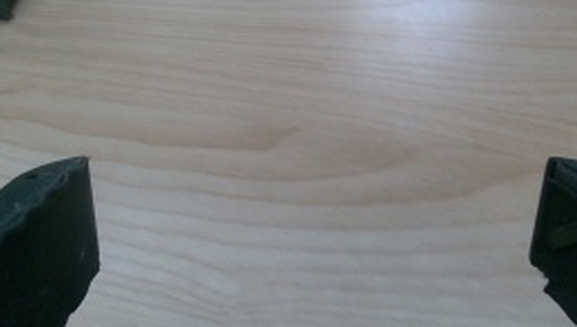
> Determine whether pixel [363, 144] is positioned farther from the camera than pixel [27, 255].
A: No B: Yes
B
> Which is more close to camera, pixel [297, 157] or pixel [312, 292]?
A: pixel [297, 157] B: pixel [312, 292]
B
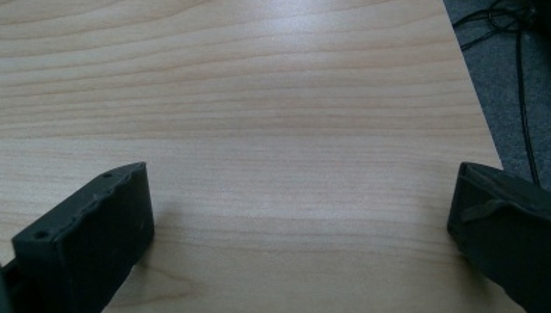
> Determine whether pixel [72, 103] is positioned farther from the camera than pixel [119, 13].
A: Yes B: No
B
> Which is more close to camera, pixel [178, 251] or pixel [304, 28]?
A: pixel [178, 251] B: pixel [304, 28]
A
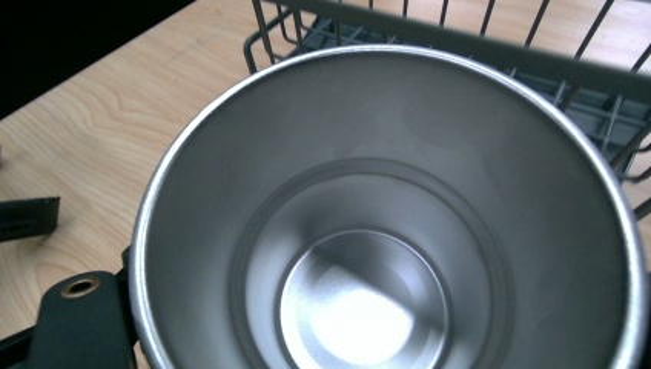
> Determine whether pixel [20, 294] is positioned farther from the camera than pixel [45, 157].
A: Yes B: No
B
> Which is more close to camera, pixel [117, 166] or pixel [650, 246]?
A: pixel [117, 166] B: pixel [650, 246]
B
